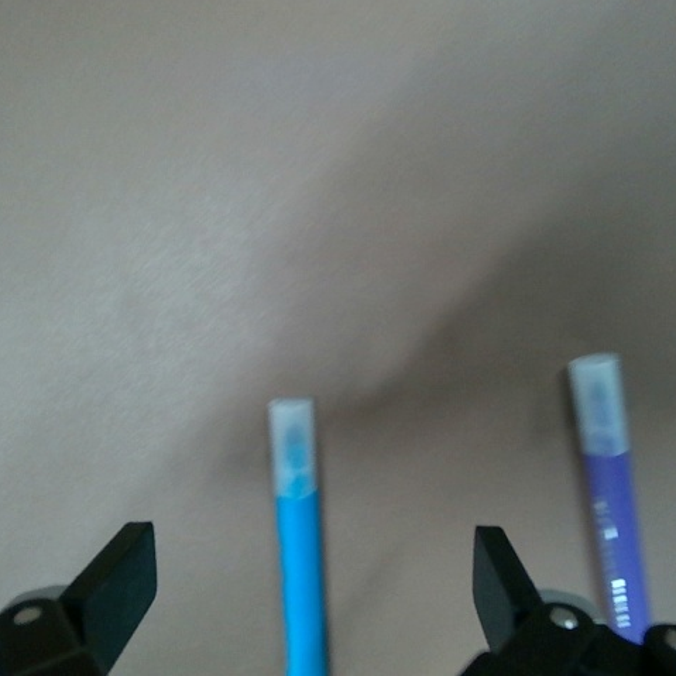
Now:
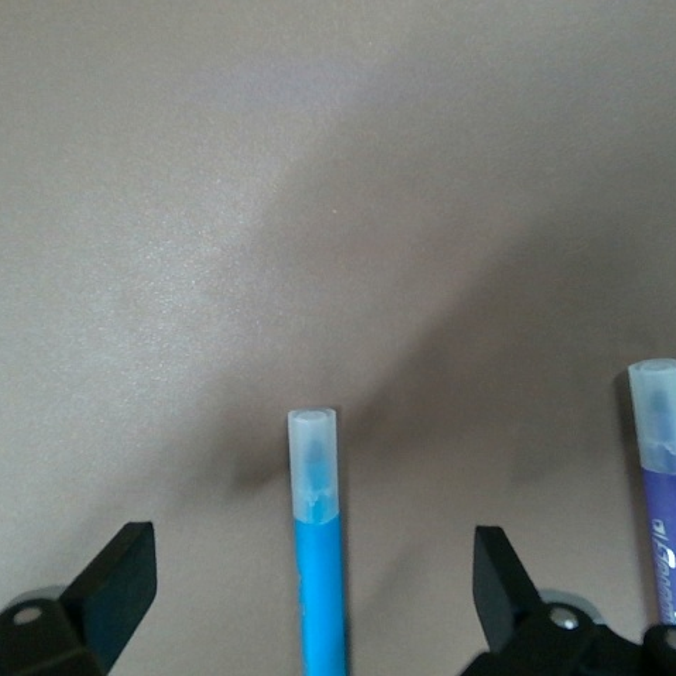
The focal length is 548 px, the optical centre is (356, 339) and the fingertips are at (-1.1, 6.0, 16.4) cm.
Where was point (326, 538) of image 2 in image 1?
[305, 519]
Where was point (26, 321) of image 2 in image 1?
[40, 320]
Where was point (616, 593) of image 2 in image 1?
[563, 570]
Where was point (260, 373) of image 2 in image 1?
[246, 366]
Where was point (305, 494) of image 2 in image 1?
[285, 473]
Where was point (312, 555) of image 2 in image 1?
[292, 534]
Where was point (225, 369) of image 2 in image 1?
[215, 362]
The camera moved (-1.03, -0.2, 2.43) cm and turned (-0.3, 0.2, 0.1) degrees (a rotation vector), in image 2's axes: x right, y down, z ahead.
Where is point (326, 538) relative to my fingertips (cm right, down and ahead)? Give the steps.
In image 1: (305, 519)
Lens distortion: small
Corrected for the turn = (305, 519) rotated by (0.3, -0.2, -0.1) degrees = (303, 516)
Shift in x = 303 - 326 = -23 px
Pixels from centre = 303 - 356 = -53 px
Depth = (focal length * move right - pixels from centre * move ahead) / shift = (548 * (-1.03) - (-53) * 2.43) / (-23) = (-564.44 - (-128.79)) / (-23) = -435.65 / (-23) = 18.9 cm
Right of the camera = (x - centre x) * depth / focal length = (326 - 356) * 18.9 / 548 = -1.0 cm
Down from the camera = (y - centre y) * depth / focal length = (538 - 339) * 18.9 / 548 = 6.9 cm
From the fingertips = (right, down, depth) - fingertips = (-1.0, 6.9, 18.9) - (-1.1, 6.0, 16.4) = (0.1, 0.9, 2.5) cm
Would the fingertips close on that exact spot? no
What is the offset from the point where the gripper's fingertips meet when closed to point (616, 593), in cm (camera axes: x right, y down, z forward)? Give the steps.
In image 1: (563, 570)
Lens distortion: small
Corrected for the turn = (563, 570) rotated by (0.3, -0.2, -0.1) degrees = (561, 566)
Shift in x = 561 - 616 = -55 px
Pixels from centre = 561 - 356 = 205 px
Depth = (focal length * move right - pixels from centre * move ahead) / shift = (548 * (-1.03) - 205 * 2.43) / (-55) = (-564.44 - 498.15) / (-55) = -1062.59 / (-55) = 19.3 cm
Right of the camera ≈ 9.3 cm
Down from the camera ≈ 9.1 cm
From the fingertips = (right, down, depth) - fingertips = (9.3, 9.1, 19.3) - (-1.1, 6.0, 16.4) = (10.4, 3.1, 2.9) cm
Would the fingertips close on that exact spot? no
